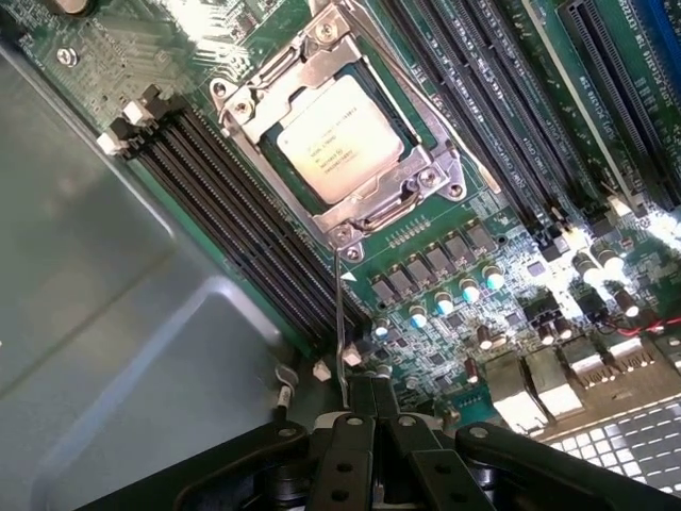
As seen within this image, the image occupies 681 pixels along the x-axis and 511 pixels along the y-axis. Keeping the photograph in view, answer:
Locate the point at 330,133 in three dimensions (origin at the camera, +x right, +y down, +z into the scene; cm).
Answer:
(-0.4, -5.2, 17.3)

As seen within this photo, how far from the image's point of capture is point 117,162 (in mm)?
200

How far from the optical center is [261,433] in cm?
9.8

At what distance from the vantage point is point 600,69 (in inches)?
5.78

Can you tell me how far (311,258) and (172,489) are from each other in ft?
0.46

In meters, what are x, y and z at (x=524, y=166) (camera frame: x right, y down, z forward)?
(0.075, -0.038, 0.170)

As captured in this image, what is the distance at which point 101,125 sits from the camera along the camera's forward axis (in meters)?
0.20

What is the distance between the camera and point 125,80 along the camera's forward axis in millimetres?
184

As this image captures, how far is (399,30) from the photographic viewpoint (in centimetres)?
15.7

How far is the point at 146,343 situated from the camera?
16.5 centimetres

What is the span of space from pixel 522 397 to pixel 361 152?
0.442ft

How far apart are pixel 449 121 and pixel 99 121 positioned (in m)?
0.16

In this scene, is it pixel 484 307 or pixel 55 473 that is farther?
pixel 484 307

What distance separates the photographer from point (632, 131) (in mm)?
155

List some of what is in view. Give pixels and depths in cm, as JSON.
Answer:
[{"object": "green motherboard", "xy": [499, 244], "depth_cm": 19.2}, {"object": "cpu", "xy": [338, 137], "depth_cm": 17.3}]

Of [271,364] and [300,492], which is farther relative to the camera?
[271,364]

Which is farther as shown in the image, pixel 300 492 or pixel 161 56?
pixel 161 56

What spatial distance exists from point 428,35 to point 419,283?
0.356 ft
